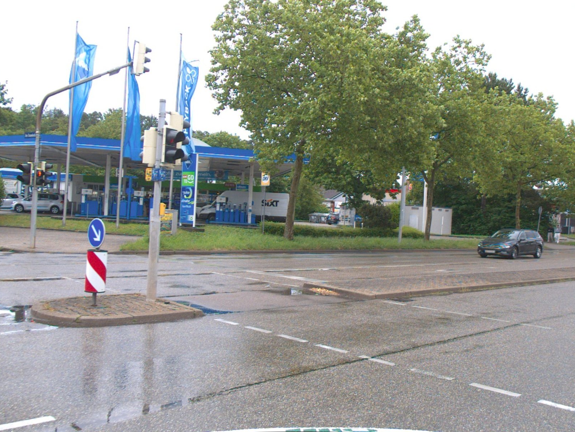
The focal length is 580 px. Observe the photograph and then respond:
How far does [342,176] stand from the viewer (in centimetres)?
5479

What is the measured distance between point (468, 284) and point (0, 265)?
11.6m

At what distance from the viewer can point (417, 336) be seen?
7977 mm

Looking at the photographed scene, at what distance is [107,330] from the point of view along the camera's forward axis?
863 centimetres

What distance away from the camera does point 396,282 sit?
1372cm

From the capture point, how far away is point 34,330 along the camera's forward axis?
7.42m

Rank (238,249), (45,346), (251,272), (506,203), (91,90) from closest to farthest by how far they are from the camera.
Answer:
(45,346)
(251,272)
(238,249)
(91,90)
(506,203)

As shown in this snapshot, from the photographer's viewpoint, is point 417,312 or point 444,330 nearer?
point 444,330

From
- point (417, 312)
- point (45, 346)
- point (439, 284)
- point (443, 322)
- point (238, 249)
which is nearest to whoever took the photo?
point (45, 346)

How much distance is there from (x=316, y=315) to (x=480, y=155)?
29250 mm

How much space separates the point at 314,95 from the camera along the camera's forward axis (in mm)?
23816

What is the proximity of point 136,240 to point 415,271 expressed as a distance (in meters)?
12.3

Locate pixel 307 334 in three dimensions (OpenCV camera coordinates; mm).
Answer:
(259, 1500, 7710)

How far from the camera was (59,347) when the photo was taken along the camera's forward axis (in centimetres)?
636

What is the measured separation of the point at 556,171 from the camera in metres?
44.5

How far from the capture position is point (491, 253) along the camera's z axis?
30.3 metres

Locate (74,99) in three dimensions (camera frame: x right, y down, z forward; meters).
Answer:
(-11.00, -5.75, 30.26)

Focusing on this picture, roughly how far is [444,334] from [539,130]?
39242mm

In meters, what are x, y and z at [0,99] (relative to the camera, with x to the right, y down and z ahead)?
(-13.21, -5.09, 27.04)

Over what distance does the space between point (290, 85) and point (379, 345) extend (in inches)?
780

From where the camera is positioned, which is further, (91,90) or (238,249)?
(91,90)

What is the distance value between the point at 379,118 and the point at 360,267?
7.31m

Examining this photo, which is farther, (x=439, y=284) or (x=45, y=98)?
(x=45, y=98)
